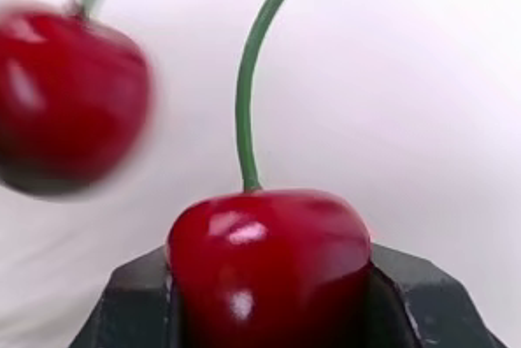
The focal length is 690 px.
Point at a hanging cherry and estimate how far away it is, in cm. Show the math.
Pixel: (57, 97)
Edge pixels: (36, 193), (72, 14)
Apparent size = √((72 − 36)² + (193 − 14)²) = 183 px
Real size ≈ 2.8 cm
Distance = focal length × real size ÷ apparent size = 690 × 2.8 ÷ 183 = 10.6 cm
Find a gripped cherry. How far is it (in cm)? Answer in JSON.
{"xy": [269, 296], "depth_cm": 7.9}
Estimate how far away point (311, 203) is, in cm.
8.5
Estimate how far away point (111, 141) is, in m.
0.10
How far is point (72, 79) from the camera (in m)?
0.10
